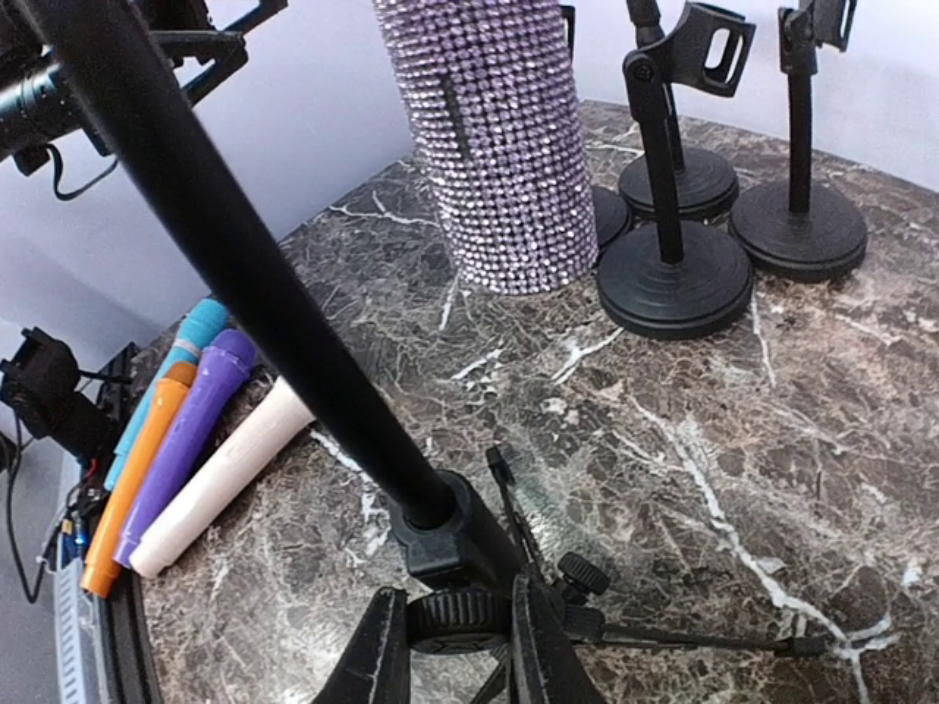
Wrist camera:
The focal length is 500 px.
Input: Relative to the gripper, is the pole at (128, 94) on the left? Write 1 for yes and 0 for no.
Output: 1
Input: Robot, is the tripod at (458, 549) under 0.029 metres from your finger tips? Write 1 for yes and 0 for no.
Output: 1
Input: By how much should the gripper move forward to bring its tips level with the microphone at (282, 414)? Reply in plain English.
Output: Along where the gripper points, the separation between its tips and the microphone at (282, 414) is 0.227 metres.
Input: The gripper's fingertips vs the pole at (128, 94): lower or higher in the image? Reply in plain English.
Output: The gripper's fingertips are lower in the image.
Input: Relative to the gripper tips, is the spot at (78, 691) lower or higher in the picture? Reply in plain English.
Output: In the picture, the spot at (78, 691) appears lower than the gripper tips.
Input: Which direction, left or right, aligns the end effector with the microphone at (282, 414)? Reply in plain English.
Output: The microphone at (282, 414) lies to the gripper's left.
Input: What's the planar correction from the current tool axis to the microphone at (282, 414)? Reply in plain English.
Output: The in-plane displacement from the gripper axis to the microphone at (282, 414) amounts to 0.124 metres left and 0.099 metres down.
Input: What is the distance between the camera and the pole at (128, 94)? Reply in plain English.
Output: By my estimate, the pole at (128, 94) is 0.044 metres from the camera.
